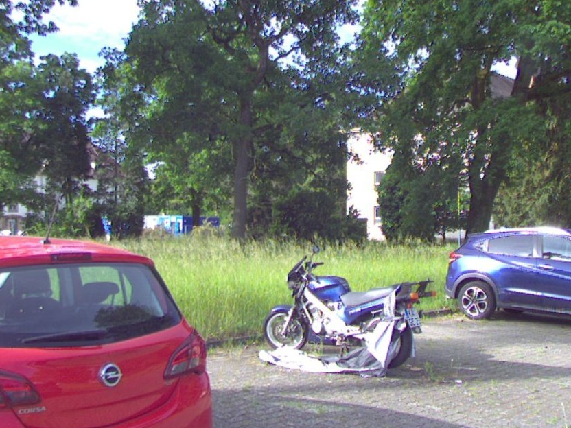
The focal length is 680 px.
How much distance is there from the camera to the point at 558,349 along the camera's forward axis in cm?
918

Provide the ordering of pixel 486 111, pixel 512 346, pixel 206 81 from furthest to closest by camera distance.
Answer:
pixel 486 111, pixel 206 81, pixel 512 346

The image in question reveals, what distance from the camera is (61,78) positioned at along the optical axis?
50871mm

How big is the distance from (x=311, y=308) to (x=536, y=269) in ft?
16.6

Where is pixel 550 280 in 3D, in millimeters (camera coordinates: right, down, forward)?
(4252, 1039, 11309)

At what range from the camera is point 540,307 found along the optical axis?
11.5 metres

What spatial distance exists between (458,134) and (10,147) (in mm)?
32185

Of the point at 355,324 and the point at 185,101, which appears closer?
the point at 355,324

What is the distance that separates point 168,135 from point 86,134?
24923mm

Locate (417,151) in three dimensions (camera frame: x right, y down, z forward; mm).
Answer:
(6541, -3018, 34636)

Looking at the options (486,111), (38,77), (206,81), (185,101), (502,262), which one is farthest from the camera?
(38,77)

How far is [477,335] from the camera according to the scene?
10154 millimetres

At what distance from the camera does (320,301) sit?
26.2 feet

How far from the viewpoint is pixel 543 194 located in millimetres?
50292

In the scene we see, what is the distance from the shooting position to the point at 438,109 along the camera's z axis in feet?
119

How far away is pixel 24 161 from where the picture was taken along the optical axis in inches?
1977

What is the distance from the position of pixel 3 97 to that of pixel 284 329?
1757 inches

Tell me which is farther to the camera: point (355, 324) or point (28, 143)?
point (28, 143)

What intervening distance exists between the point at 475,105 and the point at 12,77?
103 ft

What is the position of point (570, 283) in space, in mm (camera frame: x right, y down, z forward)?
(4471, 1064, 11087)

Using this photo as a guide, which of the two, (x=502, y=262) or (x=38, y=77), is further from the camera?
(x=38, y=77)

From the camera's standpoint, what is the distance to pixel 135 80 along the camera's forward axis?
28135 millimetres

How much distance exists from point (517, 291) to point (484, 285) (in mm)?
622
